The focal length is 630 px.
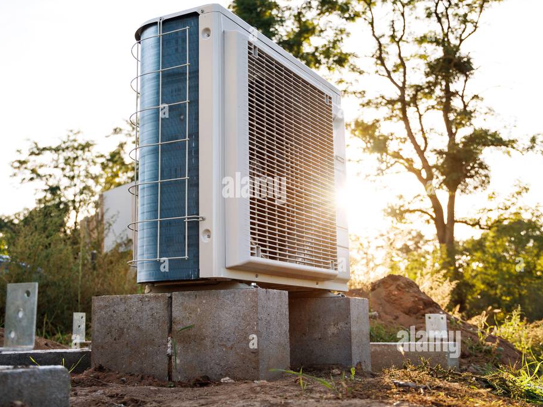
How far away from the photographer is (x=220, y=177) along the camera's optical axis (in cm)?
437

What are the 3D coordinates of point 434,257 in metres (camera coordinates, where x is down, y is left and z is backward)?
(1.50, -4.54, -17.79)

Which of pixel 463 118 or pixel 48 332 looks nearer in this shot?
pixel 48 332

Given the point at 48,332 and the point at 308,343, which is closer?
the point at 308,343

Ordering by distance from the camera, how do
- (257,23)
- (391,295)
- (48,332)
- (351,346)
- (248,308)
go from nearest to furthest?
1. (248,308)
2. (351,346)
3. (48,332)
4. (391,295)
5. (257,23)

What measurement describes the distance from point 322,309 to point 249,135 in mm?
1775

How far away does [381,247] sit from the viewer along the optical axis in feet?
51.8

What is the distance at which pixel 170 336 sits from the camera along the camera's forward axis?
4.29 metres

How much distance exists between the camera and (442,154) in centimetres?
1866

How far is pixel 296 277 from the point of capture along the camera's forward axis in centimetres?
513

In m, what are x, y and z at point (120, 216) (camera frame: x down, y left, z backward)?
(0.33, 3.92, -16.35)

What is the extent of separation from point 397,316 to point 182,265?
5273 millimetres

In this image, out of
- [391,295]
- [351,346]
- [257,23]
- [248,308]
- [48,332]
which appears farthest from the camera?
[257,23]

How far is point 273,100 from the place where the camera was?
16.5 ft

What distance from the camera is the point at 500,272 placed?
1894 cm

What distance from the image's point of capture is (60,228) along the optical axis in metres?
9.41

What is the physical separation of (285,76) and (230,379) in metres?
2.53

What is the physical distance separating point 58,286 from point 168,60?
13.3 feet

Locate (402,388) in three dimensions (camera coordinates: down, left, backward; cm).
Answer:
(108, -76, -370)

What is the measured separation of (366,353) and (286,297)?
1465 millimetres

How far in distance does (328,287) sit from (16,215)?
7433 mm

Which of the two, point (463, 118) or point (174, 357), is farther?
point (463, 118)

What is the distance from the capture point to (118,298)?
449 cm
